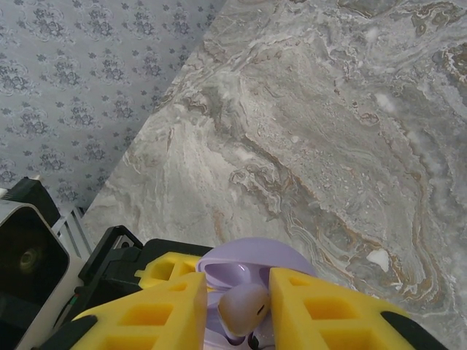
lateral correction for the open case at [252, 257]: Right by 0.6 centimetres
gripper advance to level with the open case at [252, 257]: 1.4 centimetres
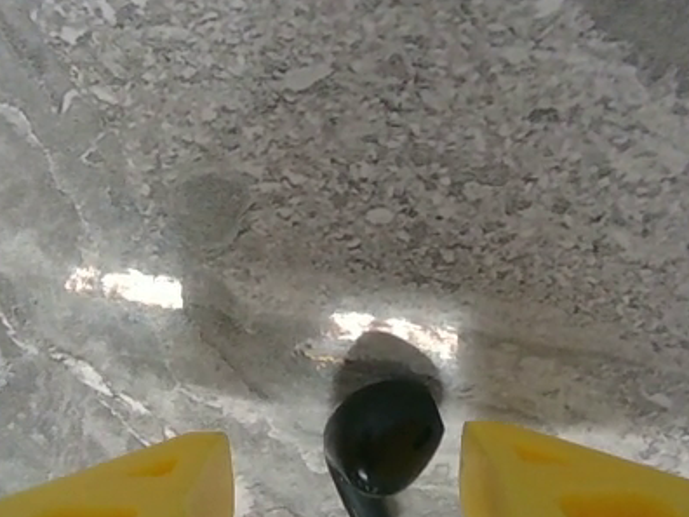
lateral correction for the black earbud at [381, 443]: Right by 0.5 centimetres
